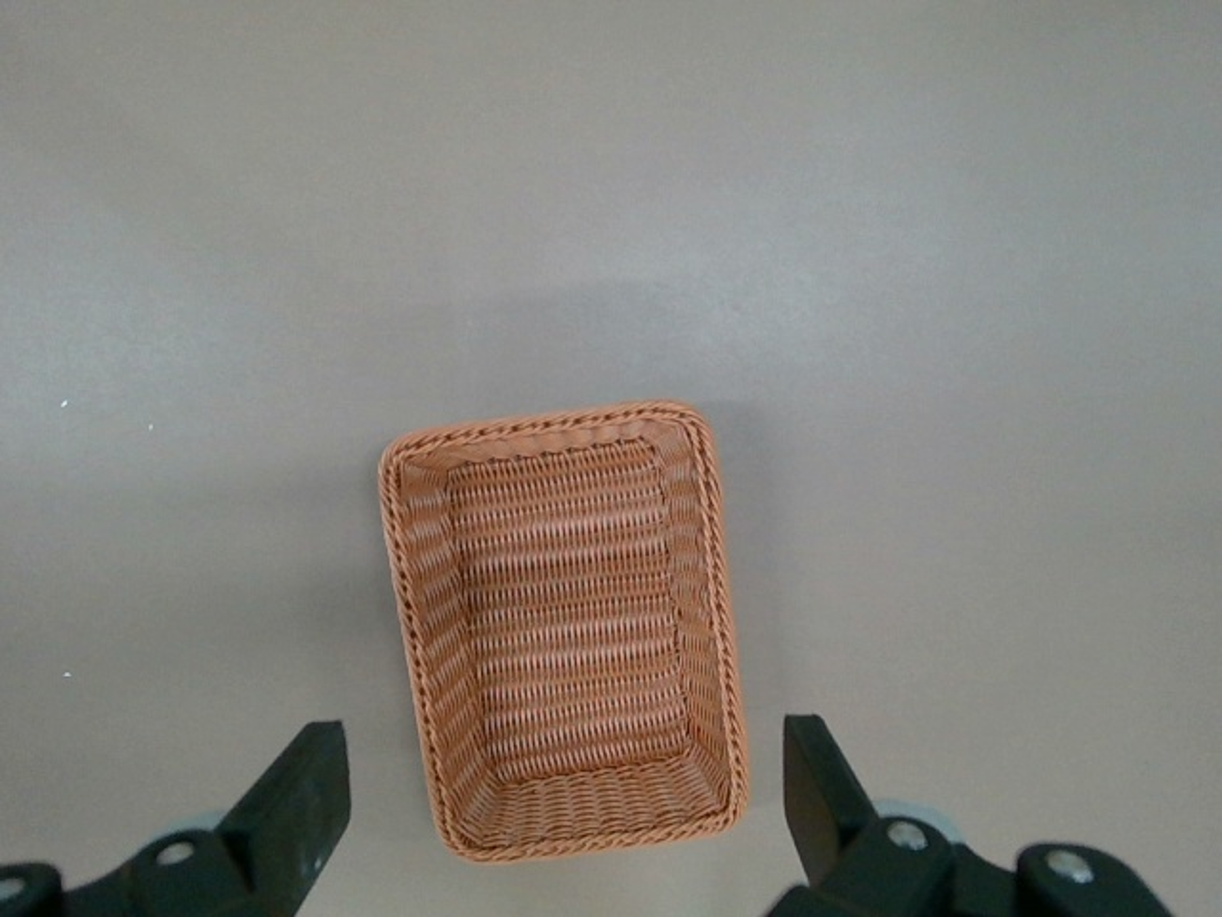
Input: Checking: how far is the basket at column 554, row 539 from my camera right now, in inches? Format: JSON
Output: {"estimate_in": 23.2}
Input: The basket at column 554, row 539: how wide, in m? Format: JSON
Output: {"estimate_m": 0.238}
